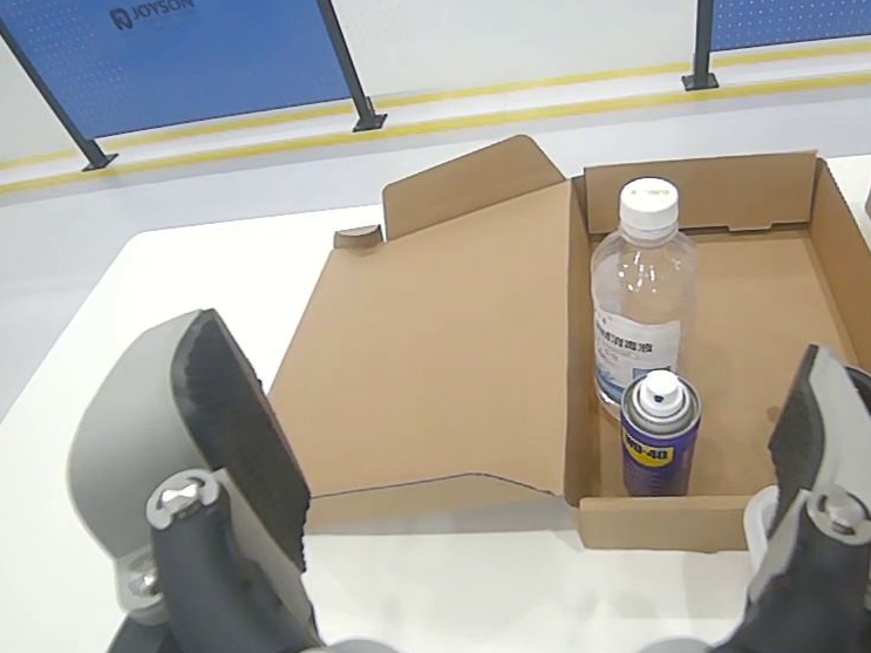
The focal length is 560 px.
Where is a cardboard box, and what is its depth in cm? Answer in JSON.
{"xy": [431, 381], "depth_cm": 41.5}
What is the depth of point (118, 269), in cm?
64.7
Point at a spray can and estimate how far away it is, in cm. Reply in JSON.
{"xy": [661, 407], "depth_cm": 29.6}
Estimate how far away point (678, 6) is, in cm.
218.4
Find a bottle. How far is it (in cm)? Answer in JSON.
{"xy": [646, 265], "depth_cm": 30.4}
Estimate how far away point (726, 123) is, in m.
2.079
